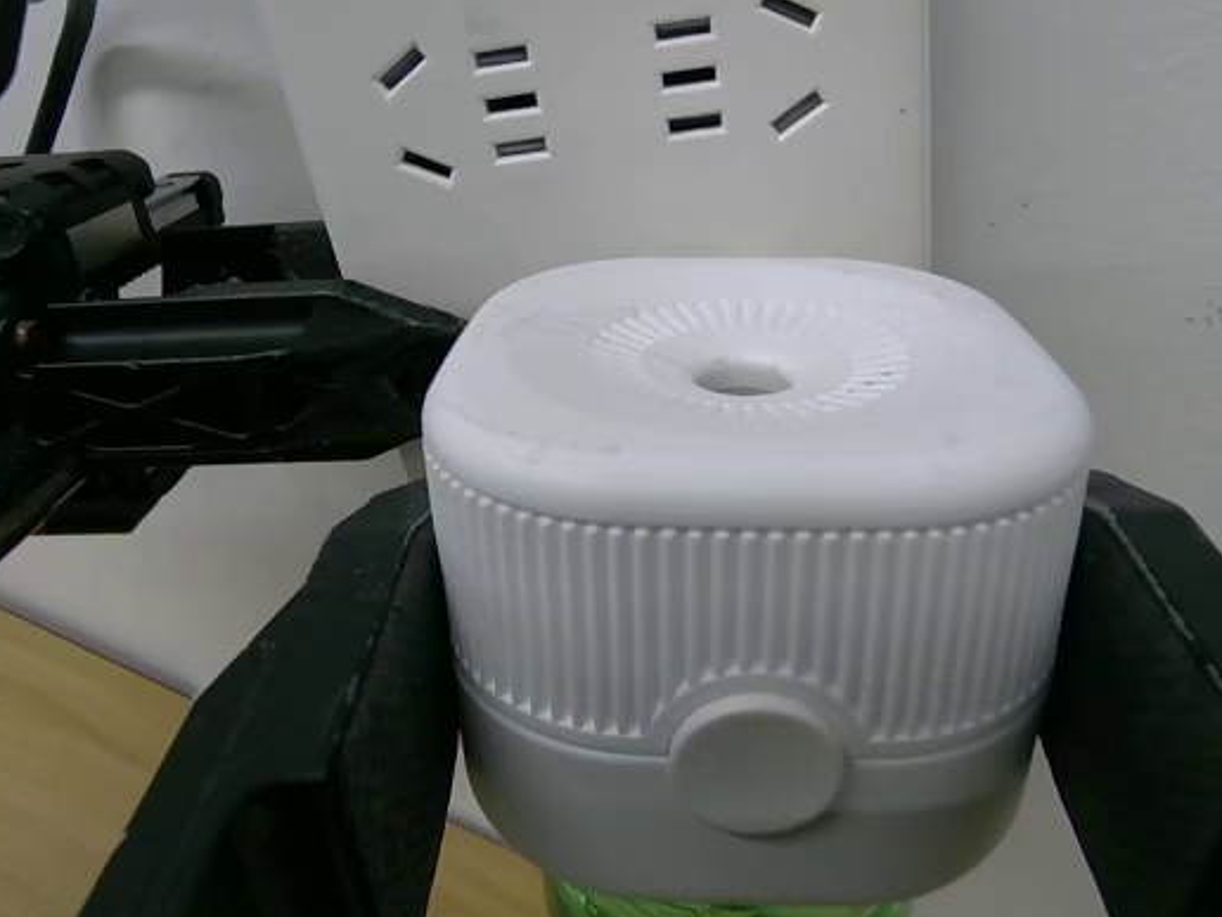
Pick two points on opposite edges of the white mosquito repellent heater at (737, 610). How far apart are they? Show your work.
Actual size ≈ 4.9 cm
Edges: (451, 610), (1062, 610)
Size in the image = 1062 - 451 = 611 px
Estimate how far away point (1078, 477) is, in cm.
7.0
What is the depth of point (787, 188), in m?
0.119
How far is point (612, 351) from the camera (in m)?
0.088
